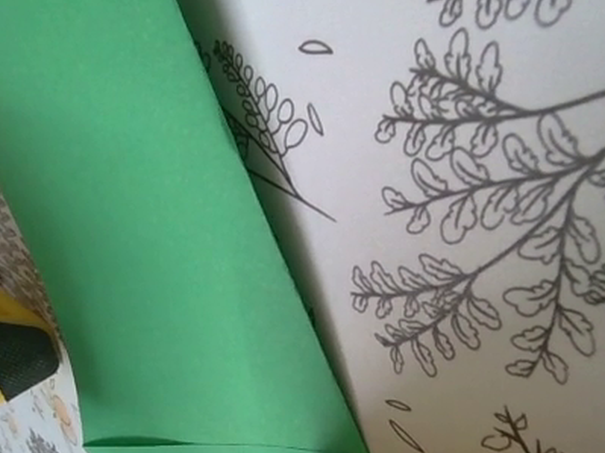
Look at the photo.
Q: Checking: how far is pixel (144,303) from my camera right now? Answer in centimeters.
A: About 11.3 centimeters
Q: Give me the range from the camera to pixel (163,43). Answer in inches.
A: About 3.4 inches
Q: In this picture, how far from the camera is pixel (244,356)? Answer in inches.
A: About 3.7 inches
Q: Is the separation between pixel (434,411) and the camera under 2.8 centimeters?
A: No
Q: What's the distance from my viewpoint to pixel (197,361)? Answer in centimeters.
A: About 10.6 centimeters
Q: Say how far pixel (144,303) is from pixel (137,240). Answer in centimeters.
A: About 1.4 centimeters
